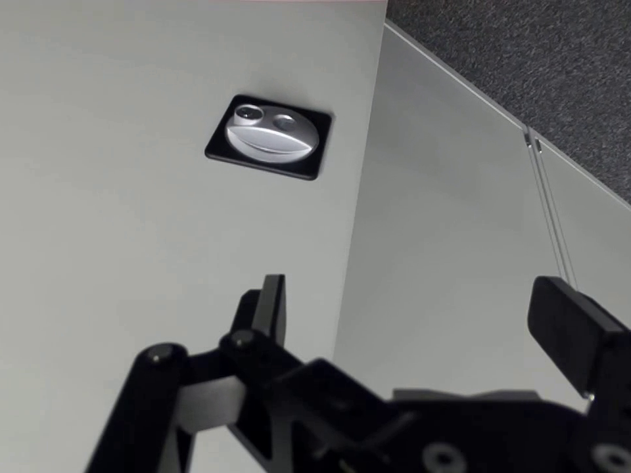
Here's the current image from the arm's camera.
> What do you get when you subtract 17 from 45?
Subtracting 17 from 45 gives 28.
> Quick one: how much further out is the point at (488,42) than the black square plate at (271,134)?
90cm.
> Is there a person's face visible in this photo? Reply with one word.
No
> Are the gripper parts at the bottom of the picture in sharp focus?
No, the gripper parts close to the camera look blurry.
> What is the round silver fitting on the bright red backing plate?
The backing plate is black, not red.
